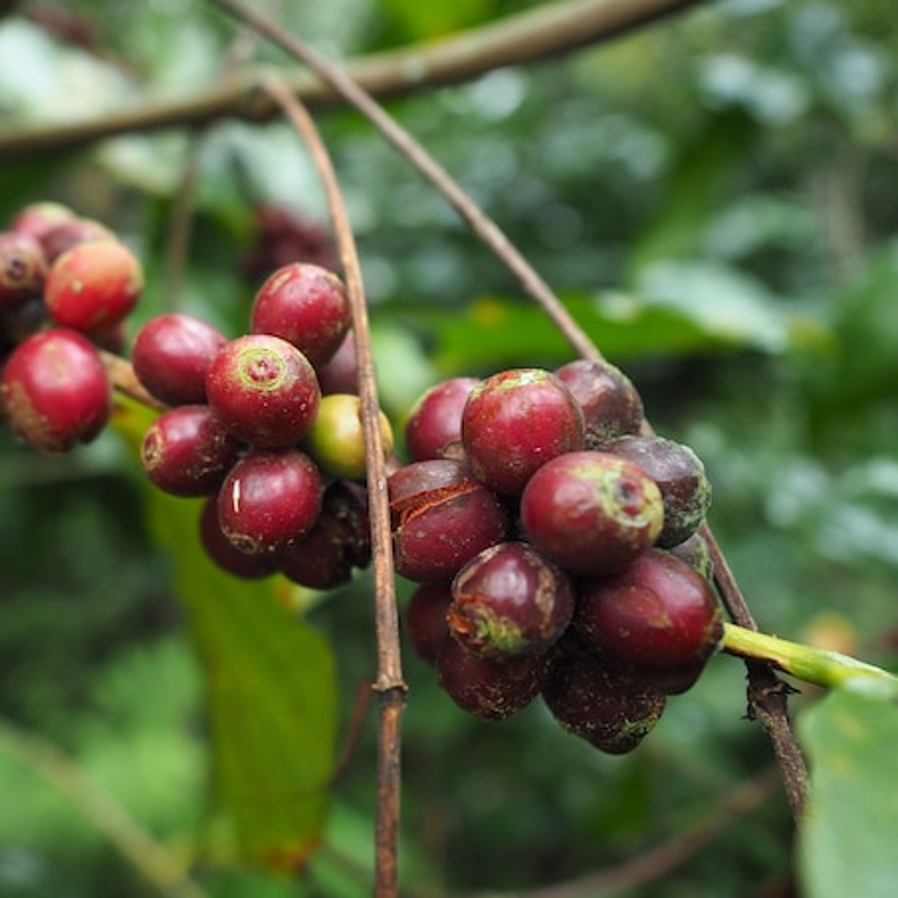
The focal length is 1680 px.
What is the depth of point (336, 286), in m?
0.197
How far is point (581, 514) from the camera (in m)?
0.168
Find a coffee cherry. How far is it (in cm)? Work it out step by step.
Pixel: (653, 619)
Endpoints: (579, 591), (716, 645)
Apparent span = sqrt((716 - 579)**2 + (645 - 591)**2) = 147 px
Physical span ~ 1.5 cm
Depth = focal length * physical span / apparent span = 1680 * 1.5 / 147 = 17.1 cm
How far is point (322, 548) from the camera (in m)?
0.196
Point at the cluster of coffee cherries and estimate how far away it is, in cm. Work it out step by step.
Pixel: (556, 552)
Endpoints: (484, 381), (635, 746)
Apparent span = sqrt((635 - 484)**2 + (746 - 381)**2) = 395 px
Physical span ~ 4.2 cm
Depth = focal length * physical span / apparent span = 1680 * 4.2 / 395 = 17.9 cm
